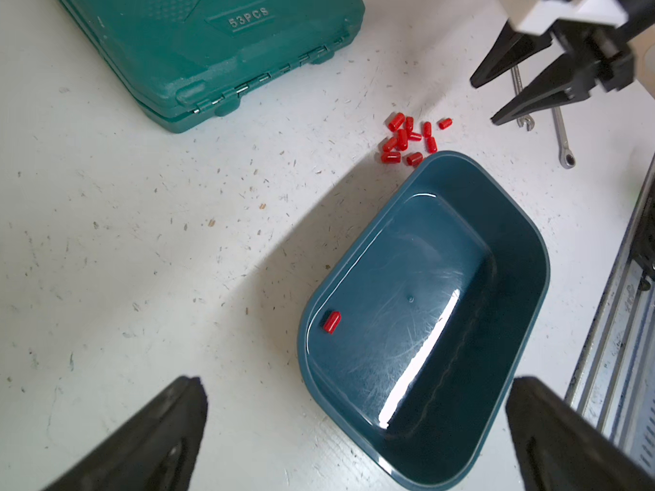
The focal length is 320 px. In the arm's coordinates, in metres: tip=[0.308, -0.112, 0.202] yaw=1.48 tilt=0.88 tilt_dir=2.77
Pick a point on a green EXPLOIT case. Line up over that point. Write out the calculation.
Green EXPLOIT case: pixel (203, 7)
Spot straight below the gripper: (282, 359)
Gap right in the picture ≈ -0.094 m
Gap up in the picture ≈ 0.259 m
Picture right, in the arm's axes = (cos(yaw), sin(yaw)) = (cos(1.48), sin(1.48)) = (0.091, 0.996)
Picture up, in the arm's axes = (-sin(yaw), cos(yaw)) = (-0.996, 0.091)
Move = gap right * picture right + gap up * picture up = -0.094 * (0.091, 0.996) + 0.259 * (-0.996, 0.091) = (-0.267, -0.070) m
Target = tip + move = (0.308, -0.112) + (-0.267, -0.070) = (0.041, -0.182) m
Length of the move = sqrt((-0.267)^2 + (-0.070)^2) = 0.276 m
Lined up already (within 0.02 m)? 0.276 >= 0.02, so no
